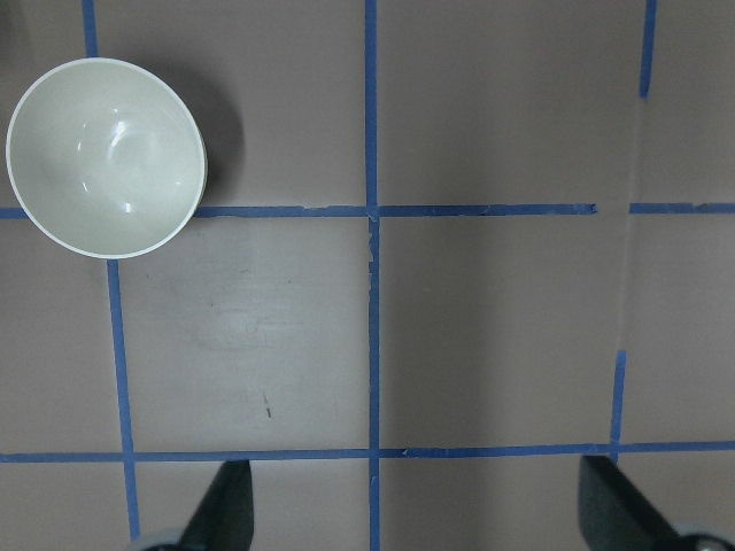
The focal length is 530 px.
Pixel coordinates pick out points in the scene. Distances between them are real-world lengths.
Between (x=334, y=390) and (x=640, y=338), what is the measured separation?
298 millimetres

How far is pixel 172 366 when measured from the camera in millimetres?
507

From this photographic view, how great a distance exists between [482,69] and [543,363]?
0.278 metres

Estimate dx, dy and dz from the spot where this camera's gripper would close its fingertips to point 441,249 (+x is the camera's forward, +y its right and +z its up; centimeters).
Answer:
(33.2, 5.3, 8.3)

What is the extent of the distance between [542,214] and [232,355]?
318 mm

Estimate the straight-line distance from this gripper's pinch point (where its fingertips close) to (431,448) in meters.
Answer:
0.386

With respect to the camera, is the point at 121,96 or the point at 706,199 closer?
the point at 121,96

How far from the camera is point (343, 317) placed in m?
0.502

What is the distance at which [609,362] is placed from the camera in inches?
20.30

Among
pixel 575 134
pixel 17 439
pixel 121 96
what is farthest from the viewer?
pixel 17 439

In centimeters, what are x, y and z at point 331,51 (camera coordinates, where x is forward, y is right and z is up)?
(46.0, -3.4, 19.6)

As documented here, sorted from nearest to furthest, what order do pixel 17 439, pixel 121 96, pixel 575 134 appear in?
pixel 121 96, pixel 575 134, pixel 17 439

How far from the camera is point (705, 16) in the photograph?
18.20 inches

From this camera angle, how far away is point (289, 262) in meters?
0.492

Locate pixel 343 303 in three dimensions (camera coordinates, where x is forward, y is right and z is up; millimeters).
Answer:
(499, -25, -24)

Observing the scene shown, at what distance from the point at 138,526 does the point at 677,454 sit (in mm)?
547

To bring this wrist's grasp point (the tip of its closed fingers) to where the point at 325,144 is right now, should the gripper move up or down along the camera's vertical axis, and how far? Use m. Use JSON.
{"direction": "up", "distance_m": 0.176}

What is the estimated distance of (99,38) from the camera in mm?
458

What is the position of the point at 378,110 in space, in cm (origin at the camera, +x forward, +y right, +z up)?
(47.0, 0.7, 14.7)

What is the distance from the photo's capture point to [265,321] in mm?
501

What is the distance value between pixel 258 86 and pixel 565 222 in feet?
0.988

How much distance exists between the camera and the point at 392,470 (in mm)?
530

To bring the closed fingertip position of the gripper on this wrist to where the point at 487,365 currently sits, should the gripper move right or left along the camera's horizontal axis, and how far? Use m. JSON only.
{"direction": "right", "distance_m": 0.100}

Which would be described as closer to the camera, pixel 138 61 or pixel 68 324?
pixel 138 61

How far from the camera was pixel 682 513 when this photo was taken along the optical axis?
1.796ft

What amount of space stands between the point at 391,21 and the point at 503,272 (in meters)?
0.244

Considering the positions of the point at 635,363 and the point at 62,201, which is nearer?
the point at 62,201
